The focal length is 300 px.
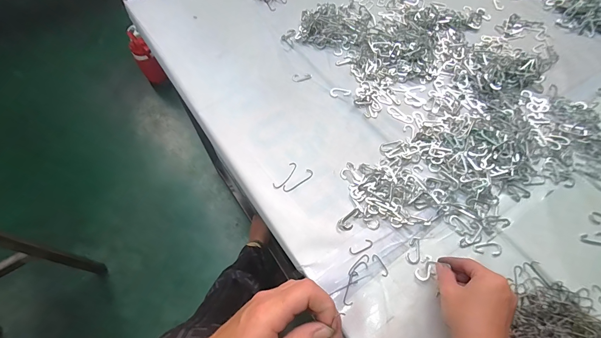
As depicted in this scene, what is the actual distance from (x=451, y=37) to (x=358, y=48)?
20.0 cm

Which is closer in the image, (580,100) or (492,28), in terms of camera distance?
(580,100)

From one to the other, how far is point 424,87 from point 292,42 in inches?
11.00

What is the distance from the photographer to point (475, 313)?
0.940ft

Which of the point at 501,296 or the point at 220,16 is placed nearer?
the point at 501,296

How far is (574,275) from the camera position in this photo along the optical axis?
395 mm

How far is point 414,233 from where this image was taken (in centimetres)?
41.7

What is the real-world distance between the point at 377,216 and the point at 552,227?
254mm

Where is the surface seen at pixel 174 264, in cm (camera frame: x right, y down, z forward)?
(-50.2, 37.9, 117.9)

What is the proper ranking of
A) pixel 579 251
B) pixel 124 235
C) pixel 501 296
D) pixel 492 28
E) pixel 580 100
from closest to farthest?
pixel 501 296 → pixel 579 251 → pixel 580 100 → pixel 492 28 → pixel 124 235

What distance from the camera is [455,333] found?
0.946 ft

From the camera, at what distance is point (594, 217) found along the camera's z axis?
431 mm

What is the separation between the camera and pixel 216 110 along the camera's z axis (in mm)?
523

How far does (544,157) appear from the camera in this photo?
0.476 metres

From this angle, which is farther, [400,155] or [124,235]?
[124,235]

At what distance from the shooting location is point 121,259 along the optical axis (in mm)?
1189

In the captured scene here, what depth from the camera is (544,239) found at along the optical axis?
418 millimetres

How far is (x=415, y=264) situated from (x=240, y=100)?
39.1 centimetres

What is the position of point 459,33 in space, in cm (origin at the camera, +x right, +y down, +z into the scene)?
(33.7, -28.6, 62.4)

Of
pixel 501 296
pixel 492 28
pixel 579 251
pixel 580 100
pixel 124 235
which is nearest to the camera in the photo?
pixel 501 296

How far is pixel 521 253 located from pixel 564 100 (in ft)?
1.046

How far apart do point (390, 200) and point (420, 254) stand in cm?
8.2

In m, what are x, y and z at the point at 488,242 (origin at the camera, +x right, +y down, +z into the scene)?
(0.262, 0.103, 0.412)
